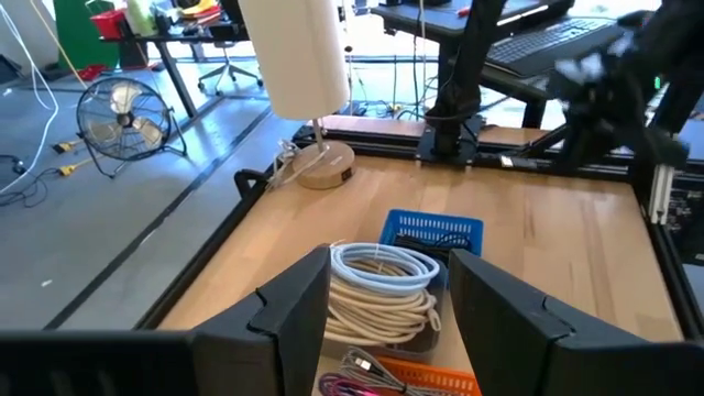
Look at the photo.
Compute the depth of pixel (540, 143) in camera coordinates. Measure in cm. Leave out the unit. 70.4
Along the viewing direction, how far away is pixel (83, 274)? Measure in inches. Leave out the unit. 71.9
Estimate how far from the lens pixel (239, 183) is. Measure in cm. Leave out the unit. 79.8
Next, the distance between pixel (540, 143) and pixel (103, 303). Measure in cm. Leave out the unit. 192.2
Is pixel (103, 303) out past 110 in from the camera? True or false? False.
